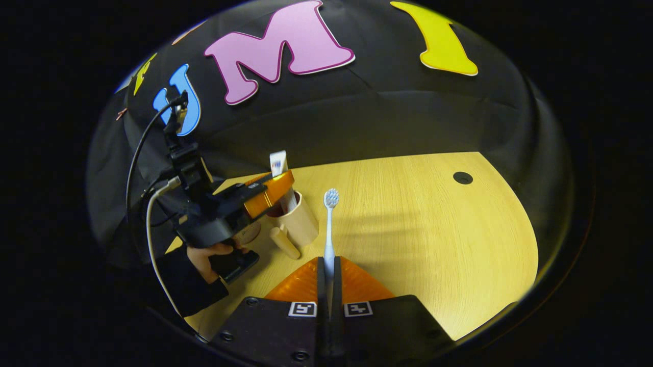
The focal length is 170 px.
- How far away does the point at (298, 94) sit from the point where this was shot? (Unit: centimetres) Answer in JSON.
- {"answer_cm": 33.4}
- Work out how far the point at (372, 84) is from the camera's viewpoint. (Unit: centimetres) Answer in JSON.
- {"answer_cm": 29.0}
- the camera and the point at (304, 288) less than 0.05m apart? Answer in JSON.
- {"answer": false}
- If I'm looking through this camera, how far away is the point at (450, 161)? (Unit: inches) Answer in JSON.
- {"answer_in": 14.3}
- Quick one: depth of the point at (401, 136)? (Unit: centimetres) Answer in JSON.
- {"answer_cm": 39.6}
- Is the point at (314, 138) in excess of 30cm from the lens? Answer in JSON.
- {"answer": true}
